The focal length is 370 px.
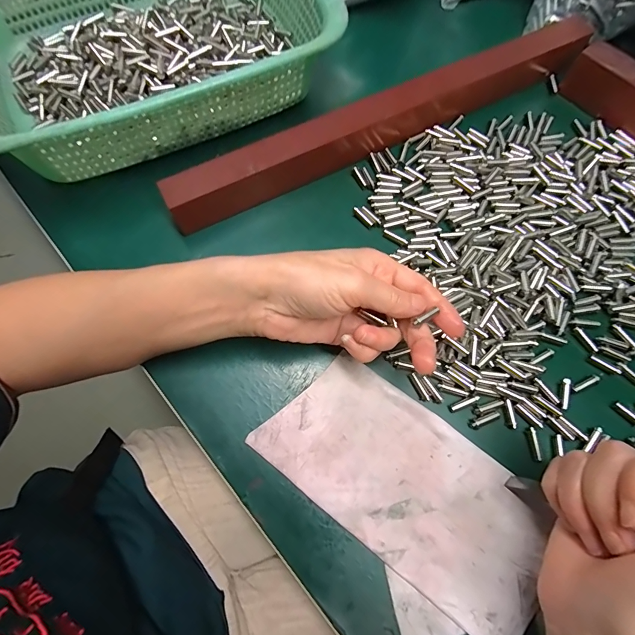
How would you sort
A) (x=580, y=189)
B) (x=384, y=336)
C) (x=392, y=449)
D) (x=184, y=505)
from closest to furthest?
(x=384, y=336) → (x=392, y=449) → (x=580, y=189) → (x=184, y=505)

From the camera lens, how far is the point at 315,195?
31.2 cm

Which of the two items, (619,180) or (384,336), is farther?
(619,180)

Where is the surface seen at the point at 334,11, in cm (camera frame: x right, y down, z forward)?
(1.2, -23.2, 27.9)

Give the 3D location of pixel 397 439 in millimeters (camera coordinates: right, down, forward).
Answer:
(53, 81, 248)

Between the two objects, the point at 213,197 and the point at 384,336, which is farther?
the point at 213,197

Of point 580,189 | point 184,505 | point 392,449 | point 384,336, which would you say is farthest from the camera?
point 184,505

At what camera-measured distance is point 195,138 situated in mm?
308

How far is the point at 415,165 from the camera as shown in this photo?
1.050 feet

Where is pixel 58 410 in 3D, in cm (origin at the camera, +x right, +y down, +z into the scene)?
(-40.7, 14.5, 57.3)

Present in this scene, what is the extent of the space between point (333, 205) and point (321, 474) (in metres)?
0.21

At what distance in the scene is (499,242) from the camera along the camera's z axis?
29.1 cm

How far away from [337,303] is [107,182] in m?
0.24

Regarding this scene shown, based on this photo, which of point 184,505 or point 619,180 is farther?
point 184,505

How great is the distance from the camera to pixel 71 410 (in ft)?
1.93

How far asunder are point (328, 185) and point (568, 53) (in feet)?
0.82

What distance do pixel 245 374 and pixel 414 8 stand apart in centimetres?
44.1

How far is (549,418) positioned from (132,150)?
364 millimetres

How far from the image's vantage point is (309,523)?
22.9 cm

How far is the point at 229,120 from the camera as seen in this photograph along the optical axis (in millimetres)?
305

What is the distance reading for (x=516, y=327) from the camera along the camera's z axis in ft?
0.88

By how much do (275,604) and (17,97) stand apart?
0.54 meters

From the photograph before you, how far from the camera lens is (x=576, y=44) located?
33.2cm
